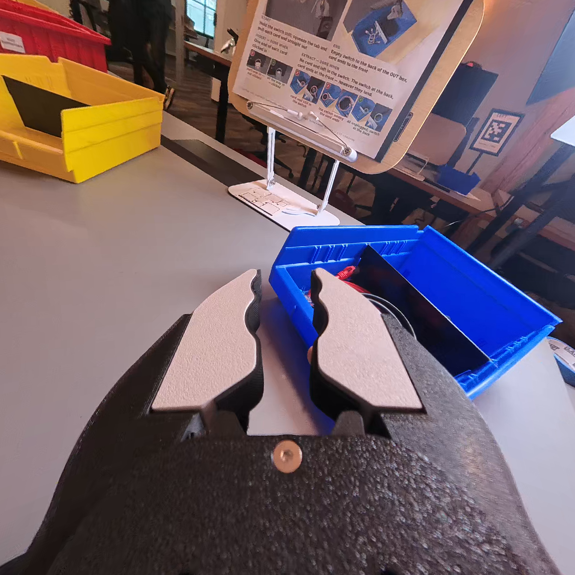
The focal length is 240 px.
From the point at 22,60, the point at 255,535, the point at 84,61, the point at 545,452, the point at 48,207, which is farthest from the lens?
the point at 84,61

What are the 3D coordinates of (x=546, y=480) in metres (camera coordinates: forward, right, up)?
(0.251, 0.270, -0.201)

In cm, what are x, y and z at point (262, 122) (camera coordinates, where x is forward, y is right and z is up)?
(43.1, -4.5, 29.6)

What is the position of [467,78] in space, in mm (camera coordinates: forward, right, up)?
(1124, 836, 973)

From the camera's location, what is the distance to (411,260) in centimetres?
43.5

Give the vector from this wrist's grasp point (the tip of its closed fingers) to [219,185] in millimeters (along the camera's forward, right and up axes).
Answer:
(378, -148, 212)

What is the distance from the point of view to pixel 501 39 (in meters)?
4.323

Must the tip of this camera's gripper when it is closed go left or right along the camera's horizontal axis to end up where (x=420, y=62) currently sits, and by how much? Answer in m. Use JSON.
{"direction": "right", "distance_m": 0.181}

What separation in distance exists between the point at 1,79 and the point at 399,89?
638 mm

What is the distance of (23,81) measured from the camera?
0.432 meters

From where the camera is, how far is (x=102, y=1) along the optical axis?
127.16 inches

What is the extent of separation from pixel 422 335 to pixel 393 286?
0.233ft

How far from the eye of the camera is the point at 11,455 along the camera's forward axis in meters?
0.156

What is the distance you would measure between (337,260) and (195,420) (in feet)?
0.996

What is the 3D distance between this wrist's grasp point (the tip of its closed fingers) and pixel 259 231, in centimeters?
31.1

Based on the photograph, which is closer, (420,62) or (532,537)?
(532,537)

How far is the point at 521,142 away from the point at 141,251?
2.768 m

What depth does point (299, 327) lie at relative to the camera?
260 millimetres

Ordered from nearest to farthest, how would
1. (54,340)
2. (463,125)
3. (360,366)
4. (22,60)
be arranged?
(360,366) < (54,340) < (22,60) < (463,125)

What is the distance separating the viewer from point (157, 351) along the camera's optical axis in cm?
7.8

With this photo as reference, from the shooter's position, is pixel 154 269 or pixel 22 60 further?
pixel 22 60

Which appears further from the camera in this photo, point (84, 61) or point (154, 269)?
point (84, 61)

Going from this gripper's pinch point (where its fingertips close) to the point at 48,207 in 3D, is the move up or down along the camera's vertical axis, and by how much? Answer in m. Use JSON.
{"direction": "up", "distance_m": 0.099}

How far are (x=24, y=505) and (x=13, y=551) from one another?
0.020 meters

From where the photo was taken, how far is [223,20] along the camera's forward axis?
3837 millimetres

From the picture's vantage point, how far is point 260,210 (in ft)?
1.597

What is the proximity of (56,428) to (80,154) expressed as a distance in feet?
1.249
